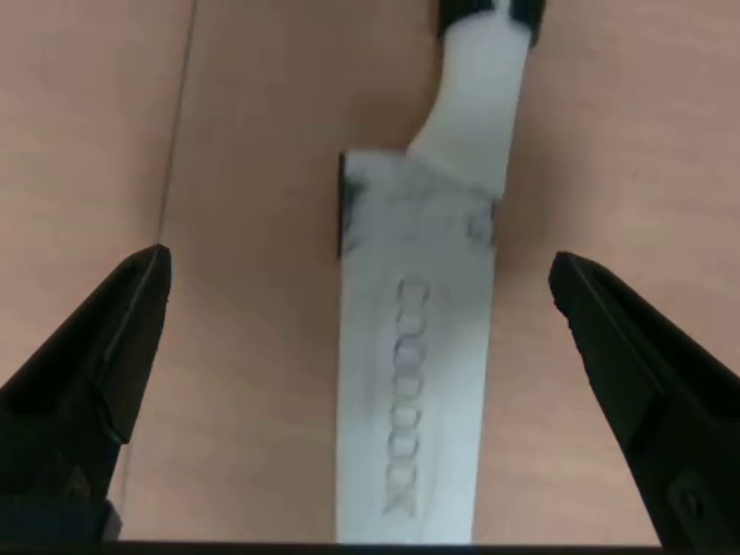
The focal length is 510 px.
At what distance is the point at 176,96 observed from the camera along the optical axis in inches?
6.33

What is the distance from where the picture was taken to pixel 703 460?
0.263 feet

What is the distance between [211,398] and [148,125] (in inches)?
3.66

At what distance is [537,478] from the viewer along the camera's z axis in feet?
0.56

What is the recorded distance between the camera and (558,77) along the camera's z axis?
0.17 m

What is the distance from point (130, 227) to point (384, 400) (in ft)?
0.33

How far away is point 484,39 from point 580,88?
4.4cm

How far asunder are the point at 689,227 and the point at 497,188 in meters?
0.07

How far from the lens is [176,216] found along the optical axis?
16.0 centimetres

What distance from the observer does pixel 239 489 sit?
0.534 feet

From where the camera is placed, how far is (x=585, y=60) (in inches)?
6.77

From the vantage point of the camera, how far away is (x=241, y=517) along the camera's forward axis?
0.534 ft

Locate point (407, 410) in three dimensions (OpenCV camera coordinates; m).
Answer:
(0.011, 0.041, 0.155)

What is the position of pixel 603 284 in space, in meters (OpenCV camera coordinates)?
(0.051, 0.002, 0.113)

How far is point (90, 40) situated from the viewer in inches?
6.23

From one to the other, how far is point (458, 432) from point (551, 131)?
0.337 ft

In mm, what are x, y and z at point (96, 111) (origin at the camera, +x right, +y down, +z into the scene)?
(-91, -55, 158)

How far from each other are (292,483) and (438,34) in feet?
0.51
